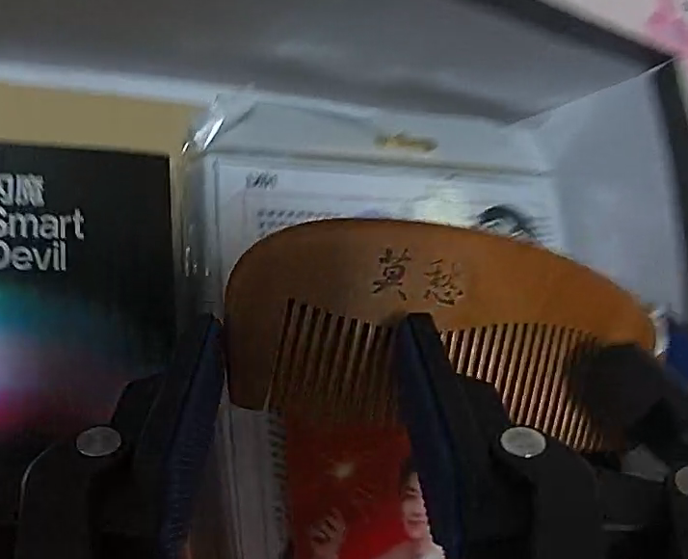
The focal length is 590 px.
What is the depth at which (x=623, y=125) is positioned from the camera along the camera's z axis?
24.4 centimetres

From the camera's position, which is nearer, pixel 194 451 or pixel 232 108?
pixel 194 451

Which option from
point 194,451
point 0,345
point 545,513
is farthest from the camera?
point 0,345

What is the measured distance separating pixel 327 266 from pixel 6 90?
10.9 centimetres

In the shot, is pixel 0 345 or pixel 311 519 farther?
pixel 311 519

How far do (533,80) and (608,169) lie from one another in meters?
0.07

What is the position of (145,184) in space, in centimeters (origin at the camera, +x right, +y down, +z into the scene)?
(-5.4, -2.5, 15.4)

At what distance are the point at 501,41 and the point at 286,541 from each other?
170mm

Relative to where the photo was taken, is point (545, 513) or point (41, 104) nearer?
point (545, 513)

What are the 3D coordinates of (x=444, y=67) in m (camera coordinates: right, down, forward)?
(0.034, -0.069, 0.187)

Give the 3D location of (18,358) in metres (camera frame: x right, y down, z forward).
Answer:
(-0.080, 0.023, 0.133)

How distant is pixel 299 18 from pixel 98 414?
0.12m

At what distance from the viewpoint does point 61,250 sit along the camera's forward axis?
0.14 meters

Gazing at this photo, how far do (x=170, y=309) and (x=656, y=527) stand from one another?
128 mm

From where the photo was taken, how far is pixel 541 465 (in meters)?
0.08

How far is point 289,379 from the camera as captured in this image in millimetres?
134

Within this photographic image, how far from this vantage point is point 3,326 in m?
0.13

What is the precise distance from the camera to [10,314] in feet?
0.43

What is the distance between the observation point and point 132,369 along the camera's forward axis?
0.15 metres

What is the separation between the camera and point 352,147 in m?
0.21

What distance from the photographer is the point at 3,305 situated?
13.1 cm

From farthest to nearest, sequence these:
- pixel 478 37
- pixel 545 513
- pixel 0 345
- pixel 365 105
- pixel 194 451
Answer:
pixel 365 105 → pixel 478 37 → pixel 0 345 → pixel 194 451 → pixel 545 513

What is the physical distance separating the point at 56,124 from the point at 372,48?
9.7 centimetres
